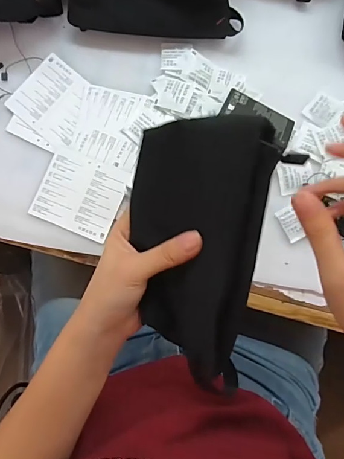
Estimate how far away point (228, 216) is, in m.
0.245
